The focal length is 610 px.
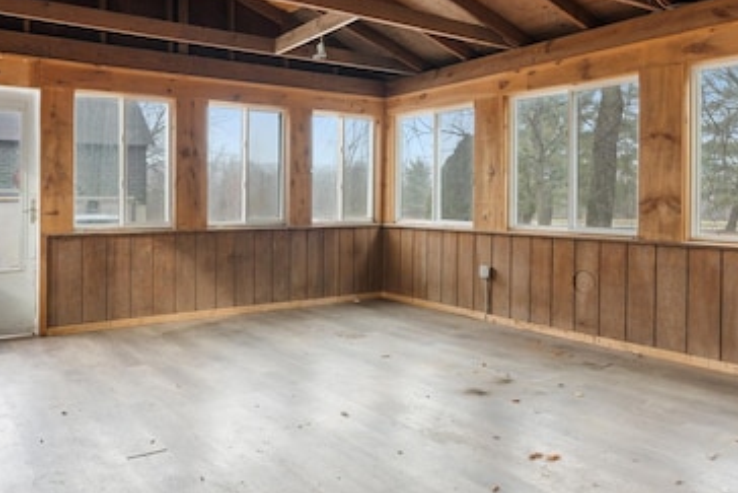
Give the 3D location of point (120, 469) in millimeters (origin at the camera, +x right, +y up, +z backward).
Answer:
(-1128, -1006, -2690)

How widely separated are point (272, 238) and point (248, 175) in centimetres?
73

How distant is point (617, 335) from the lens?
5.33m

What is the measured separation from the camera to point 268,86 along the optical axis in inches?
249

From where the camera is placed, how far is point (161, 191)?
572 centimetres

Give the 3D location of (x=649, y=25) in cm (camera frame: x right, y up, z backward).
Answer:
(215, 173, -496)

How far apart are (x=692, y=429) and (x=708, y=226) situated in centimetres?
188

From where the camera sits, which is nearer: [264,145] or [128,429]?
[128,429]

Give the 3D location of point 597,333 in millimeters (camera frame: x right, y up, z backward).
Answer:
(1875, -715, -5444)

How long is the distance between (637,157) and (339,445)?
353 centimetres

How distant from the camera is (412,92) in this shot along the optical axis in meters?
7.03

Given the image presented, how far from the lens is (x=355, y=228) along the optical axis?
7.22m

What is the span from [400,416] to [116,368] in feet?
6.84

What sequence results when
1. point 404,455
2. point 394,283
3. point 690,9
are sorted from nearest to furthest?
point 404,455 < point 690,9 < point 394,283

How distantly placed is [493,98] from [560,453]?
3.93m

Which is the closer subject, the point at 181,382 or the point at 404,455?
the point at 404,455

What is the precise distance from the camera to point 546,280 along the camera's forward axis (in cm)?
579

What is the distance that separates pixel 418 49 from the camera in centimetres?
669

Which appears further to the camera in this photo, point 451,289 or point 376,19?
point 451,289

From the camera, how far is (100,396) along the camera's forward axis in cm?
363

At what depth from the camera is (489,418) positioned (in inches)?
141

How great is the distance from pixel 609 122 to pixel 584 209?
0.76 m

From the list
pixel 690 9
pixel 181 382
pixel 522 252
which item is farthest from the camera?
pixel 522 252
